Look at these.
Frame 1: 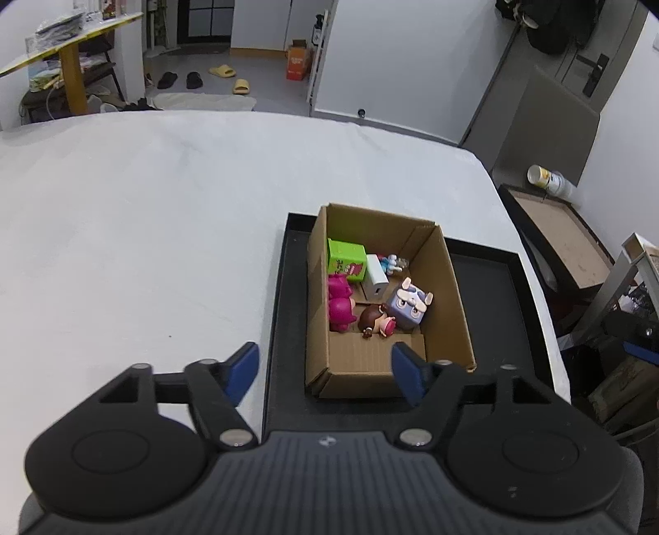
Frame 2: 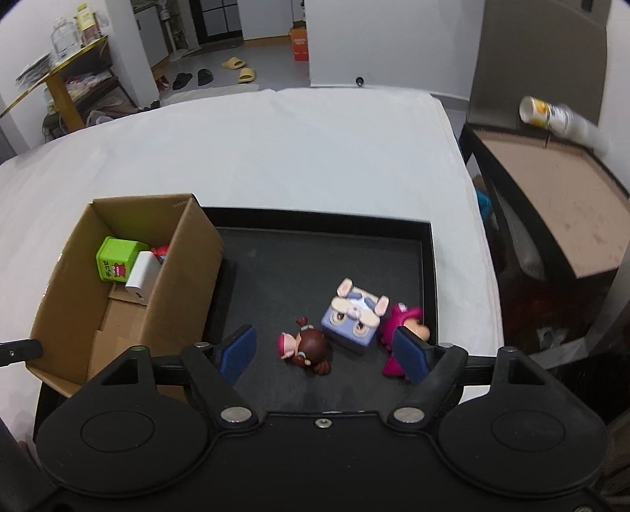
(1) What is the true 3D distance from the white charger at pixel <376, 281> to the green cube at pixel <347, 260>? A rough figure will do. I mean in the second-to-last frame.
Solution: 4 cm
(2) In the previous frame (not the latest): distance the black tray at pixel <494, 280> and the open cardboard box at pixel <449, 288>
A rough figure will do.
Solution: 21 cm
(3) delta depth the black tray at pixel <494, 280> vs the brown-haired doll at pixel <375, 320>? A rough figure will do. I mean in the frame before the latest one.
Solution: 12 cm
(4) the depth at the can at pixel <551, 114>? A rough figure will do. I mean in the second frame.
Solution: 43 cm
